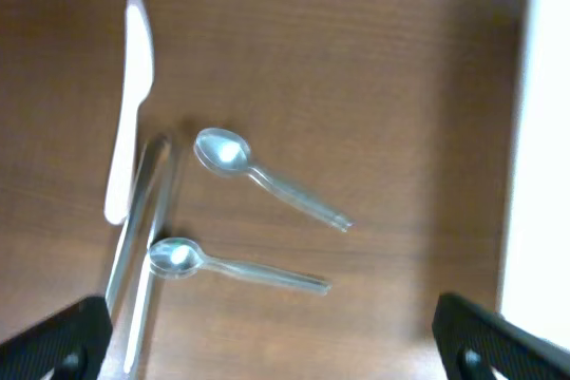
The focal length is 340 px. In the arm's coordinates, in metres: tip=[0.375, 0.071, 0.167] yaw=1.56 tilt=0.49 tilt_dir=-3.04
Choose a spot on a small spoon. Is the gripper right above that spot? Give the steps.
Small spoon: pixel (221, 147)
Going straight down, the gripper lands at: (286, 240)
Gap right in the picture ≈ -0.053 m
Gap up in the picture ≈ 0.073 m
Picture right, in the arm's axes = (cos(yaw), sin(yaw)) = (cos(1.56), sin(1.56)) = (0.011, 1.000)
Picture up, in the arm's axes = (-sin(yaw), cos(yaw)) = (-1.000, 0.011)
Move = gap right × picture right + gap up × picture up = -0.053 × (0.011, 1.000) + 0.073 × (-1.000, 0.011) = (-0.074, -0.052) m
Target = tip + move = (0.375, 0.071) + (-0.074, -0.052) = (0.301, 0.019) m
Distance to move = √((-0.074)² + (-0.052)²) = 0.090 m
Lined up (within 0.02 m)? 0.090 ≥ 0.02, so no
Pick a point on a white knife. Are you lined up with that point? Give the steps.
White knife: pixel (138, 75)
Going straight down, the gripper lands at: (286, 240)
Gap right in the picture ≈ -0.122 m
Gap up in the picture ≈ 0.133 m
Picture right, in the arm's axes = (cos(yaw), sin(yaw)) = (cos(1.56), sin(1.56)) = (0.011, 1.000)
Picture up, in the arm's axes = (-sin(yaw), cos(yaw)) = (-1.000, 0.011)
Move = gap right × picture right + gap up × picture up = -0.122 × (0.011, 1.000) + 0.133 × (-1.000, 0.011) = (-0.134, -0.121) m
Target = tip + move = (0.375, 0.071) + (-0.134, -0.121) = (0.241, -0.050) m
Distance to move = √((-0.134)² + (-0.121)²) = 0.181 m
Lined up (within 0.02 m)? 0.181 ≥ 0.02, so no
